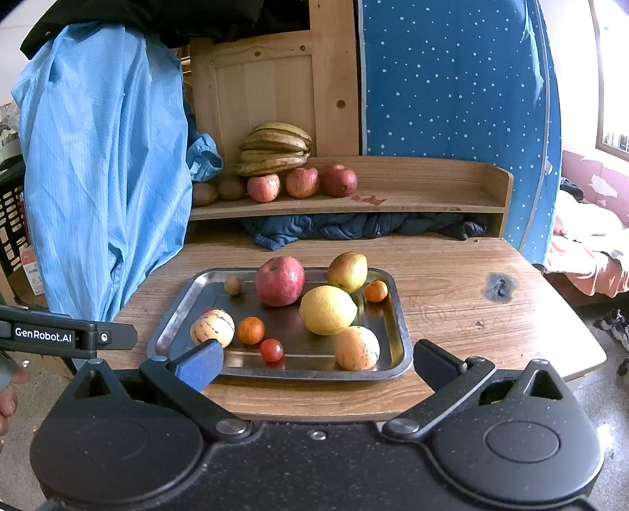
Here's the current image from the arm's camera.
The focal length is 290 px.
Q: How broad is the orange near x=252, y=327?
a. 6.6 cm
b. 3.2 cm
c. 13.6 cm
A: b
